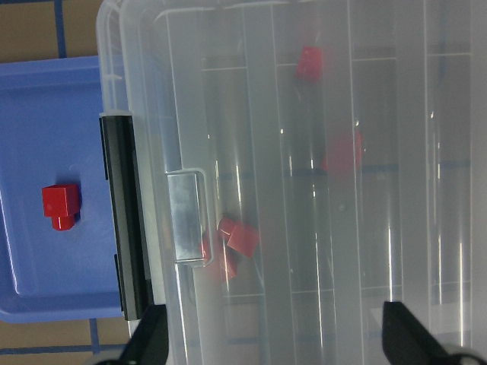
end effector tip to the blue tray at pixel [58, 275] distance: 43 cm
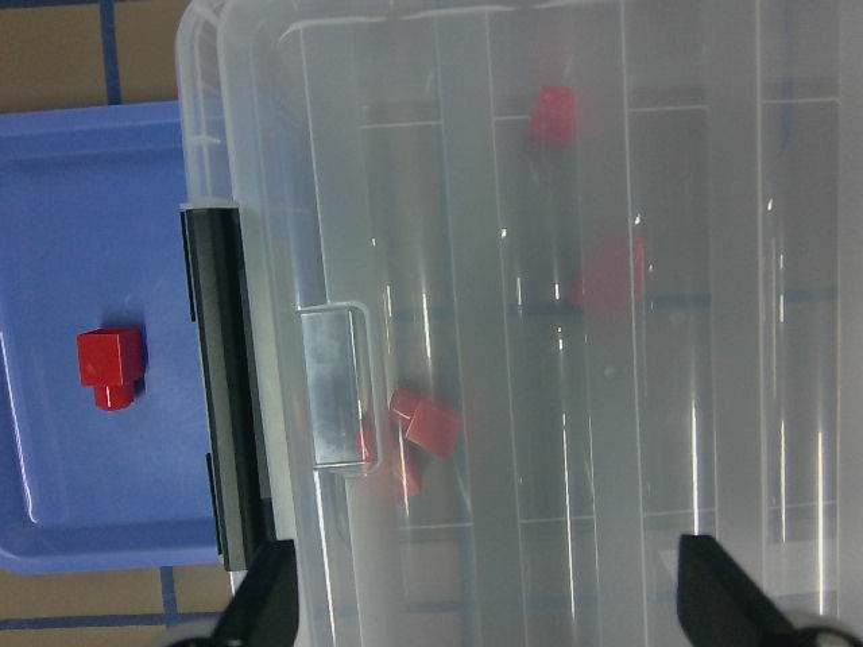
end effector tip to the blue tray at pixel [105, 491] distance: 43 cm
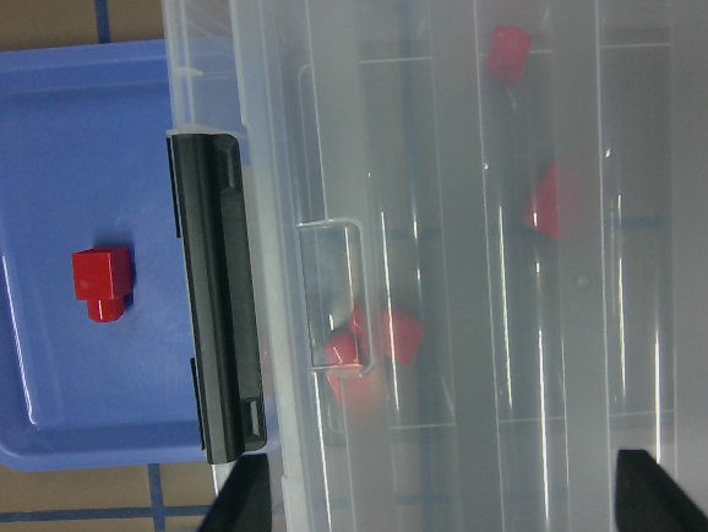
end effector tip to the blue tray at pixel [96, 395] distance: 43 cm
